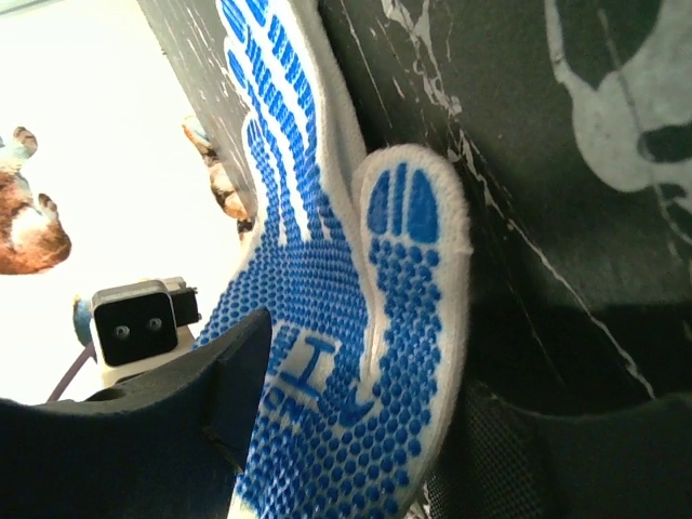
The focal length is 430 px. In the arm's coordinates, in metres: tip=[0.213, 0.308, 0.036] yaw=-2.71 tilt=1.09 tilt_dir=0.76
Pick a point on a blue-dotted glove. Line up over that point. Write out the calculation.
Blue-dotted glove: pixel (357, 267)
Spot straight below the gripper: (398, 288)
Gap right in the picture: about 0.002 m
Gap up in the picture: about 0.045 m
Picture right, in the arm's axes = (cos(yaw), sin(yaw)) = (cos(-2.71), sin(-2.71)) = (-0.908, -0.418)
Picture up, in the arm's axes = (-sin(yaw), cos(yaw)) = (0.418, -0.908)
Move = gap right * picture right + gap up * picture up = 0.002 * (-0.908, -0.418) + 0.045 * (0.418, -0.908) = (0.017, -0.042) m
Target = tip + move = (0.213, 0.308) + (0.017, -0.042) = (0.230, 0.266) m
Distance to move = sqrt(0.017^2 + (-0.042)^2) = 0.045 m
Lined up to begin with (within 0.02 m)? 0.045 >= 0.02, so no
